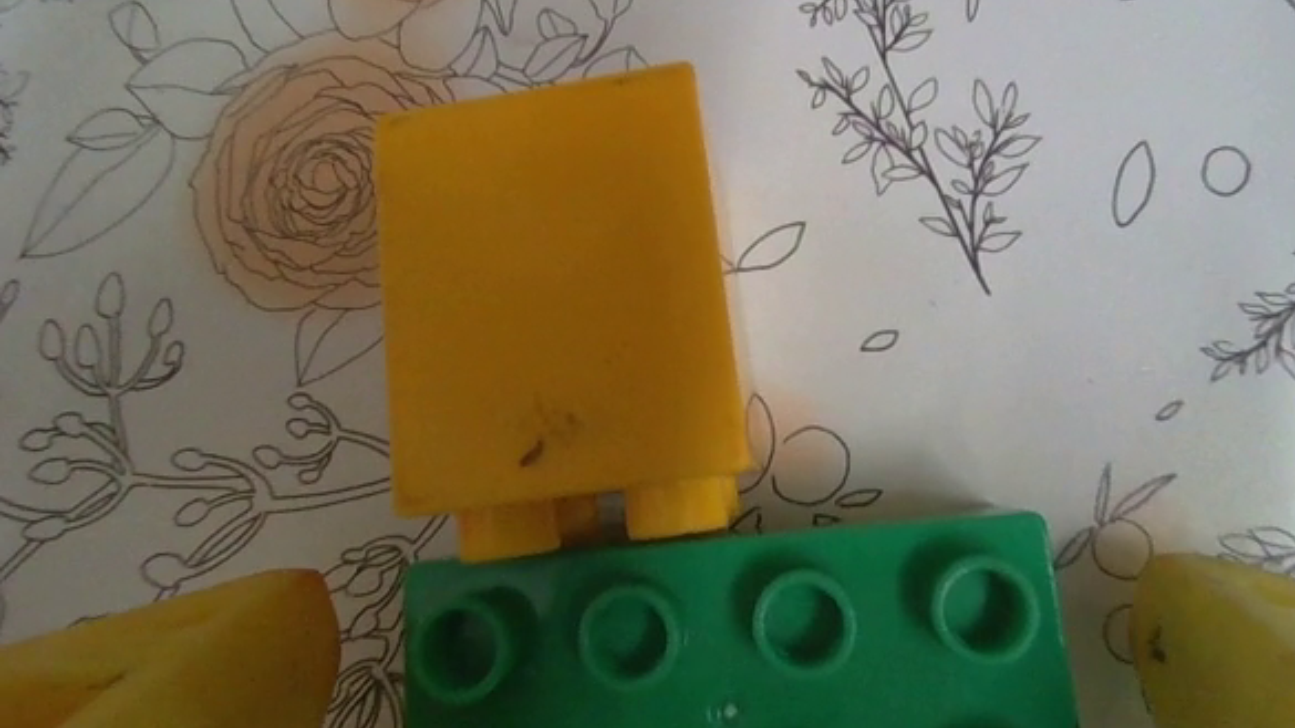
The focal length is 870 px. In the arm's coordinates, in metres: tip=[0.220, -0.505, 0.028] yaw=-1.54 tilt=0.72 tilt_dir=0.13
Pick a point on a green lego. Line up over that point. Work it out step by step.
Green lego: at (742, 667)
Spot straight below the gripper: (732, 606)
Offset right in the image ≈ 0.002 m
Offset up in the image ≈ -0.004 m
Image right, in the arm's axes = (cos(yaw), sin(yaw)) = (cos(-1.54), sin(-1.54)) = (0.031, -1.000)
Image up, in the arm's axes = (-sin(yaw), cos(yaw)) = (1.000, 0.031)
Move = offset right * image right + offset up * image up = 0.002 * (0.031, -1.000) + (-0.004) * (1.000, 0.031) = (-0.004, -0.002) m
Target = tip + move = (0.220, -0.505) + (-0.004, -0.002) = (0.216, -0.507) m
Distance to move = sqrt((-0.004)^2 + (-0.002)^2) = 0.004 m
Lined up already (within 0.02 m)? 0.004 < 0.02, so yes
